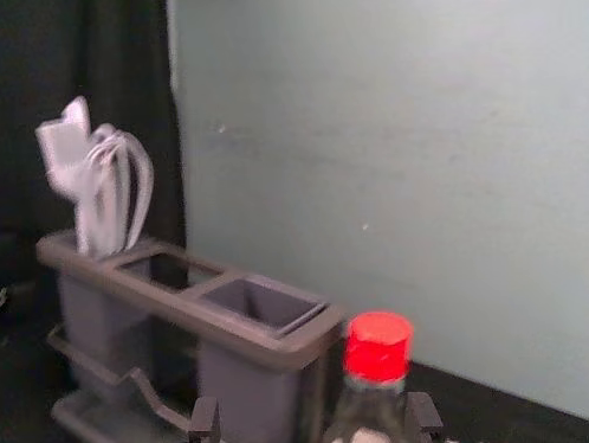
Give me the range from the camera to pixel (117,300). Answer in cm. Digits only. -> 32.9
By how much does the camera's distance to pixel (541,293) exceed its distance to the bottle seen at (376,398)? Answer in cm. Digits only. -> 47.3
